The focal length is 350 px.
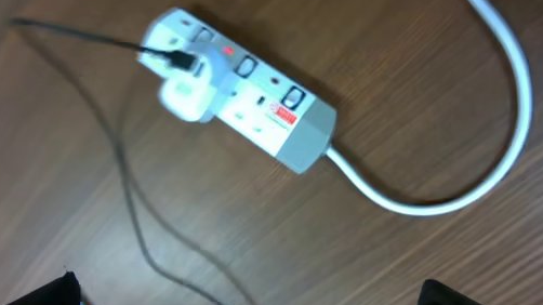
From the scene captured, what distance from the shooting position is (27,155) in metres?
0.435

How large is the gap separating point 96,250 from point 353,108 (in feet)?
1.116

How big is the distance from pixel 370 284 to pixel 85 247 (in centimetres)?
33.4

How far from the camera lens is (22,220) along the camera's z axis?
0.441 metres

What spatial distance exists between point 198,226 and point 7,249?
11.76 inches

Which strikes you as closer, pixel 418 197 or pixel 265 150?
pixel 418 197

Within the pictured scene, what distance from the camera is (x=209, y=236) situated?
0.373 m

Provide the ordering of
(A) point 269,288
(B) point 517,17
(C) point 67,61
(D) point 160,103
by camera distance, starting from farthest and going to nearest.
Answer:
(C) point 67,61 → (D) point 160,103 → (A) point 269,288 → (B) point 517,17

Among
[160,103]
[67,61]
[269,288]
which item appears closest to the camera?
[269,288]

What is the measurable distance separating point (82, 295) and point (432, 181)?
0.424 m

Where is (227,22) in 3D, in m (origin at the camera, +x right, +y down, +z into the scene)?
(-0.045, -0.132, 0.359)

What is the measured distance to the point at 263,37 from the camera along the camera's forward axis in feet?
1.149

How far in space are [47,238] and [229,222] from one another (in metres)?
0.259

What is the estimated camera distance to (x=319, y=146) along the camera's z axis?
1.033 ft

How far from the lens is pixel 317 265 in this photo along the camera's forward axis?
345 millimetres

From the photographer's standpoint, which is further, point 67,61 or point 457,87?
point 67,61

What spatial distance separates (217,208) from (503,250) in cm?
26.3

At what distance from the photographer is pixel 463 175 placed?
0.311 metres

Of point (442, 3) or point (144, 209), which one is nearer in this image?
point (442, 3)

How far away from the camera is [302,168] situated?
1.051 ft

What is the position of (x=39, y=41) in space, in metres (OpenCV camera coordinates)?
(-0.290, -0.139, 0.423)

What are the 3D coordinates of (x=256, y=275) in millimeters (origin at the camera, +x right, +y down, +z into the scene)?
(-16, 128, 361)

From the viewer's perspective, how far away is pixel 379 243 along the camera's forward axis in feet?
1.083
